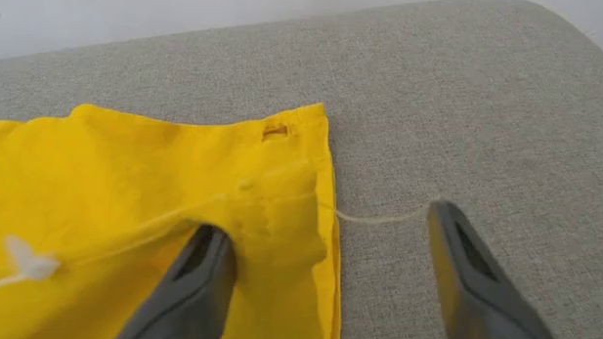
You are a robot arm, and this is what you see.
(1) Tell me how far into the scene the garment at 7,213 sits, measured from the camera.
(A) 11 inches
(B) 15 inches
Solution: A
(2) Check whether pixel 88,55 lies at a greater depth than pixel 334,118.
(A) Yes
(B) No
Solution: A
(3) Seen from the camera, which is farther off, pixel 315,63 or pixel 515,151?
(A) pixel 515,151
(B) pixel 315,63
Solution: B
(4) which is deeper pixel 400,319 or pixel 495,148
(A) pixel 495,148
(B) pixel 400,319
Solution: A
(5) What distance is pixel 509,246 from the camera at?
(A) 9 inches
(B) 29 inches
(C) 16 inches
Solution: A
